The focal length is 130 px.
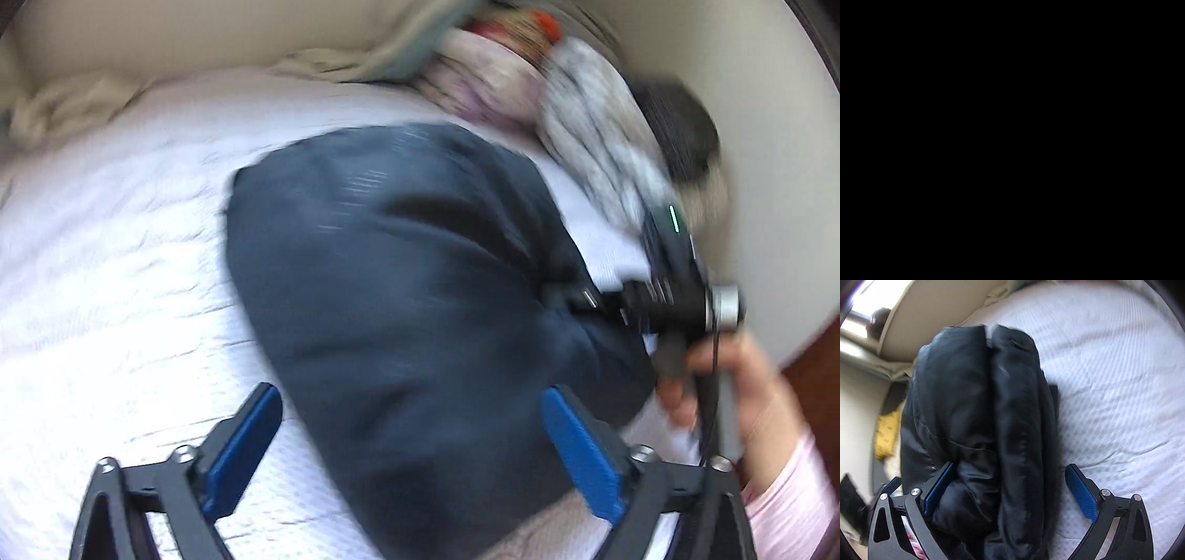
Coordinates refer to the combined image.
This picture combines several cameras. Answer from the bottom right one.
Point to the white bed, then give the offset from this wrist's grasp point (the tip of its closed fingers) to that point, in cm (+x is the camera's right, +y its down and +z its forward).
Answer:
[1120,387], offset (10.6, -7.5, -3.6)

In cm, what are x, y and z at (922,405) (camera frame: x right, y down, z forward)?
(-7.5, -1.9, 9.4)

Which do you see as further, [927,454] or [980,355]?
[927,454]

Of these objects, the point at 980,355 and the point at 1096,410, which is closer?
the point at 980,355

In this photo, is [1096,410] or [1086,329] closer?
[1096,410]

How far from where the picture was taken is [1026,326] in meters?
0.203

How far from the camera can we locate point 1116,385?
0.315 feet

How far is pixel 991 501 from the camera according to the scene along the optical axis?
8.0 centimetres

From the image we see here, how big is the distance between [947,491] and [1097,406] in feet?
0.481

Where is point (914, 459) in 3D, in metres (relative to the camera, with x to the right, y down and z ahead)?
(-0.103, 0.034, 0.112)

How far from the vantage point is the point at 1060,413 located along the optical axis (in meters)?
0.127

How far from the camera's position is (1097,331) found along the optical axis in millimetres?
116

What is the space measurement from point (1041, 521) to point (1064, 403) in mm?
110

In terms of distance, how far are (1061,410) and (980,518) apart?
0.120 metres

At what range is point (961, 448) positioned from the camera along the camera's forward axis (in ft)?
0.278

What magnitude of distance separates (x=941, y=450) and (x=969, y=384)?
0.055 m

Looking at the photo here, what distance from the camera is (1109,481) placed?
0.267 feet

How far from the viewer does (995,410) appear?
3.18 inches
